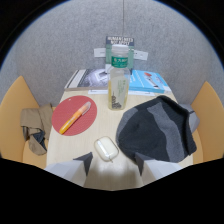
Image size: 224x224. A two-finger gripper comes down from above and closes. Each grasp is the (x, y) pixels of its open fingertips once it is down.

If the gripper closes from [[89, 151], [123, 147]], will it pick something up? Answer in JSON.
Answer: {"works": false, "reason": "blocked"}

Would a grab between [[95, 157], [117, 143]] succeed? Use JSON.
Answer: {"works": false, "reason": "blocked"}

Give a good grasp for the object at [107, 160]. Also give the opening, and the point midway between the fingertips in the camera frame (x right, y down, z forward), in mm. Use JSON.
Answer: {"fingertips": [[96, 137], [117, 162]], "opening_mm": 86, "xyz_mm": [-14, 93, 205]}

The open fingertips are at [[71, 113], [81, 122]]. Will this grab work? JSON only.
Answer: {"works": true}

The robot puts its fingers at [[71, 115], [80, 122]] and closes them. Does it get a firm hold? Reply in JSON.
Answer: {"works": true}

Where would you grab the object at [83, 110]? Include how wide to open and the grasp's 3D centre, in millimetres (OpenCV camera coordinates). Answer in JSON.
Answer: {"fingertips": [[70, 114], [84, 121]], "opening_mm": 65, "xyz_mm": [-113, 16, 265]}

